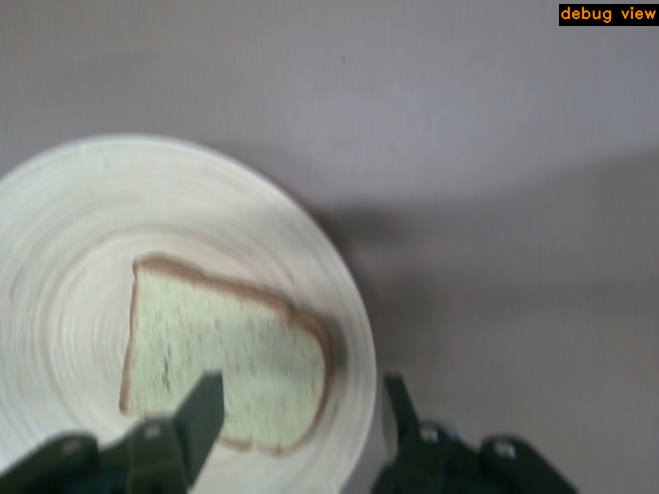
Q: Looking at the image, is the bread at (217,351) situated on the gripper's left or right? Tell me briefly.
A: Confirmed: left.
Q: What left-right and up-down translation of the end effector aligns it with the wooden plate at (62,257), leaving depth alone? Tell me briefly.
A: The move is 170 mm left and 41 mm up.
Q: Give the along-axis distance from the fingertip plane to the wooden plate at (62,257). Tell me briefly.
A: Approx. 109 mm.
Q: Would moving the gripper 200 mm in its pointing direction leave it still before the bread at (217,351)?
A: no
